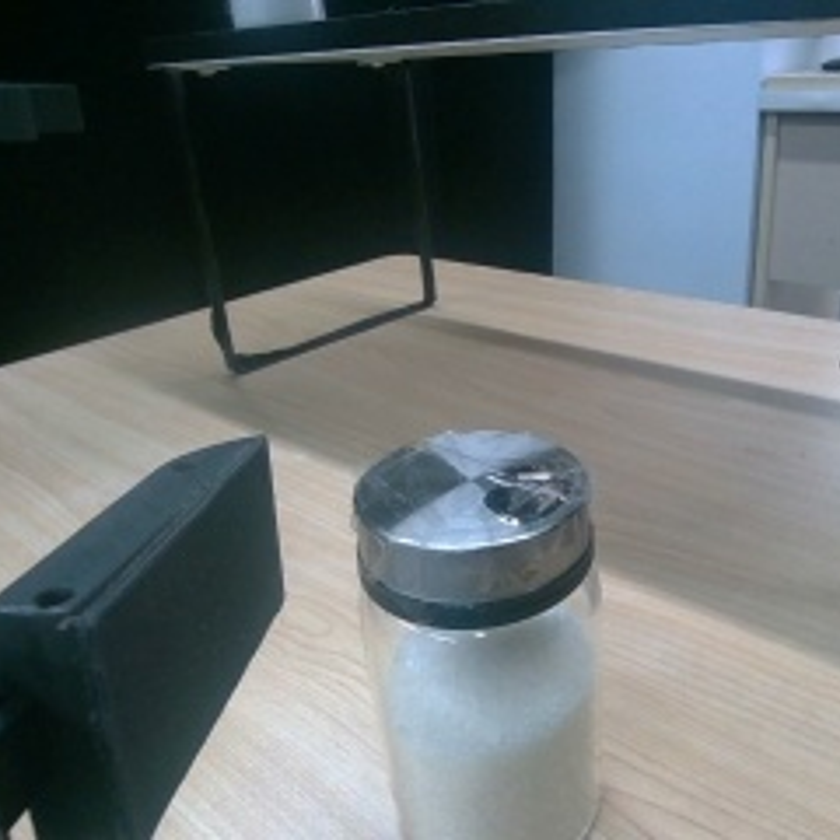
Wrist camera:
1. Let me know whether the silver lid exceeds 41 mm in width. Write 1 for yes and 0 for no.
1
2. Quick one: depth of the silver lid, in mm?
I'd say 191 mm.
